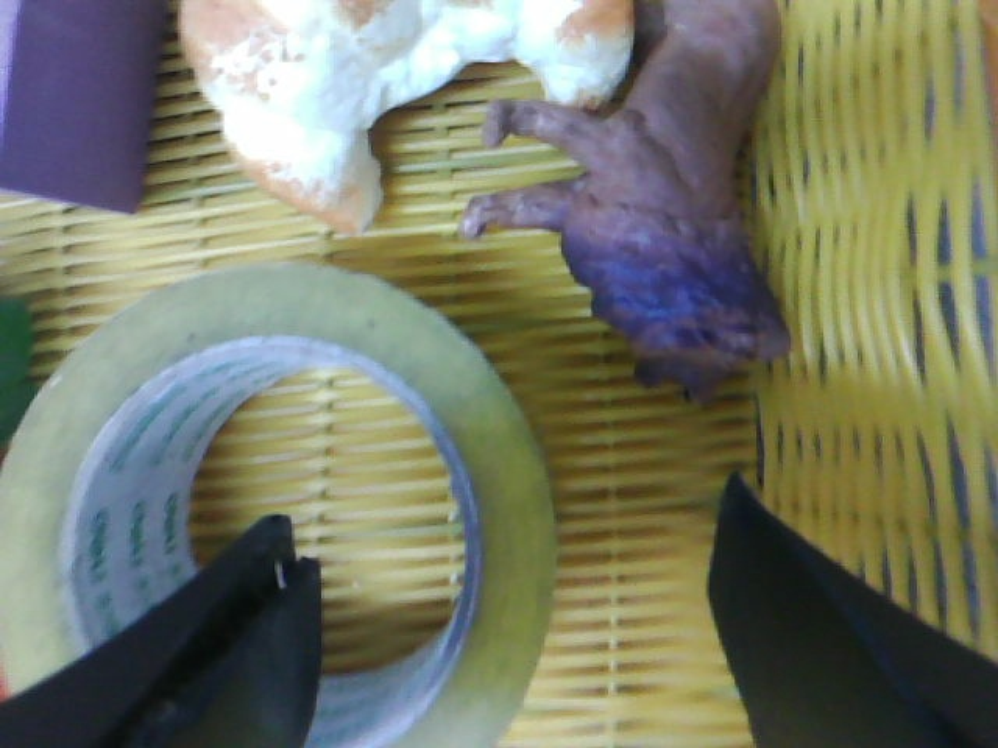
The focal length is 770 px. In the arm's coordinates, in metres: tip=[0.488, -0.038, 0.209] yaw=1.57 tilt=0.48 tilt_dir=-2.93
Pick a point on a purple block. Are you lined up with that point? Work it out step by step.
Purple block: pixel (78, 58)
Going straight down, the gripper lands at: (529, 541)
Offset right in the picture ≈ -0.092 m
Offset up in the picture ≈ 0.102 m
Picture right, in the arm's axes = (cos(yaw), sin(yaw)) = (cos(1.57), sin(1.57)) = (0.001, 1.000)
Picture up, in the arm's axes = (-sin(yaw), cos(yaw)) = (-1.000, 0.001)
Move = offset right * picture right + offset up * picture up = -0.092 * (0.001, 1.000) + 0.102 * (-1.000, 0.001) = (-0.102, -0.092) m
New position = tip + move = (0.488, -0.038) + (-0.102, -0.092) = (0.386, -0.130) m
Distance to move = sqrt((-0.102)^2 + (-0.092)^2) = 0.137 m
Lined up (within 0.02 m)? 0.137 >= 0.02, so no
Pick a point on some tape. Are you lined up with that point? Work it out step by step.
Tape: pixel (113, 440)
Going straight down, the gripper lands at: (529, 541)
Offset right in the picture ≈ -0.081 m
Offset up in the picture ≈ 0.021 m
Picture right, in the arm's axes = (cos(yaw), sin(yaw)) = (cos(1.57), sin(1.57)) = (0.001, 1.000)
Picture up, in the arm's axes = (-sin(yaw), cos(yaw)) = (-1.000, 0.001)
Move = offset right * picture right + offset up * picture up = -0.081 * (0.001, 1.000) + 0.021 * (-1.000, 0.001) = (-0.021, -0.081) m
New position = tip + move = (0.488, -0.038) + (-0.021, -0.081) = (0.467, -0.119) m
Distance to move = sqrt((-0.021)^2 + (-0.081)^2) = 0.084 m
Lined up (within 0.02 m)? 0.084 >= 0.02, so no
